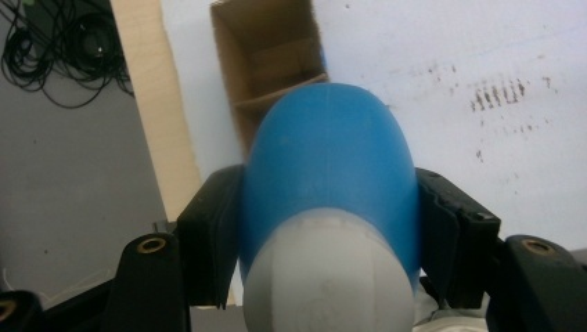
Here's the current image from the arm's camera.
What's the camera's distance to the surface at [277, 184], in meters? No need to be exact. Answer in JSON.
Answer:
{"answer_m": 0.08}
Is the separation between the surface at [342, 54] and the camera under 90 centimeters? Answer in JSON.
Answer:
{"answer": true}
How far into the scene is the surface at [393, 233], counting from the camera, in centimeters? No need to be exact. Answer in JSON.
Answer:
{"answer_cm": 8}
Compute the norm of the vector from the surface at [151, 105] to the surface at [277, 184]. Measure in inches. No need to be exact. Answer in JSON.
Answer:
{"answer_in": 19}
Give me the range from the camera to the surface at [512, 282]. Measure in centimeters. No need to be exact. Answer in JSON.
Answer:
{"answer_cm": 6}
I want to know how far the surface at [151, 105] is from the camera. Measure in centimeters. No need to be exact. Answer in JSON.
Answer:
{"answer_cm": 50}
